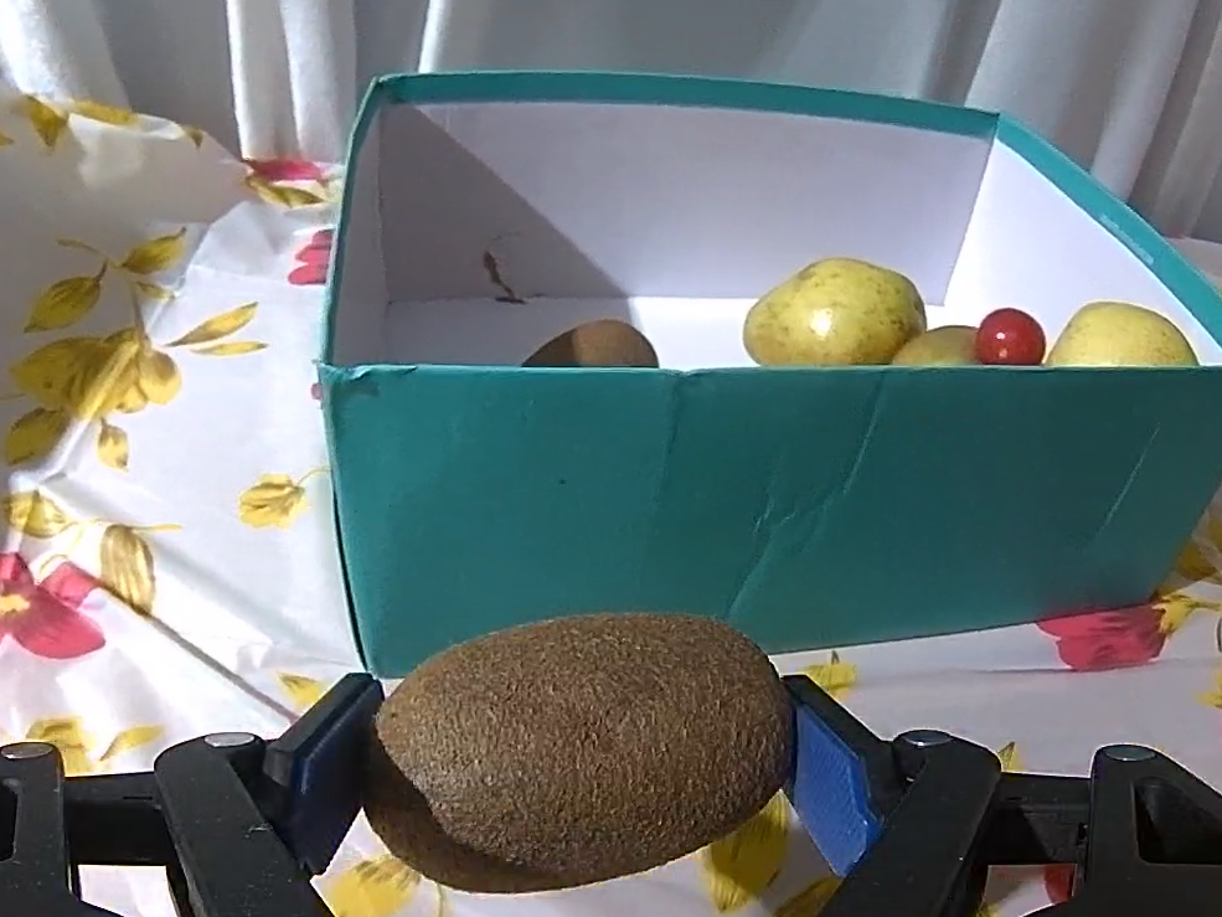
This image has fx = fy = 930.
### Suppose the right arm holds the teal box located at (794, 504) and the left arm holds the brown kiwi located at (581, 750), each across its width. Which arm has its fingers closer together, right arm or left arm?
left arm

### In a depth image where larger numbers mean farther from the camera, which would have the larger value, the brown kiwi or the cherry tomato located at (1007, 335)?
the cherry tomato

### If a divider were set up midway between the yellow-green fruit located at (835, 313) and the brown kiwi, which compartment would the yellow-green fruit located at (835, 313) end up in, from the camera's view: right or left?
right

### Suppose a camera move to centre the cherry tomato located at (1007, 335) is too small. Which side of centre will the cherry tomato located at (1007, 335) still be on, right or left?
right

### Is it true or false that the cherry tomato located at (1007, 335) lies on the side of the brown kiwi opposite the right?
false

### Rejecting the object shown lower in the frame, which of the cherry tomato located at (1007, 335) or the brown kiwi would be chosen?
the cherry tomato

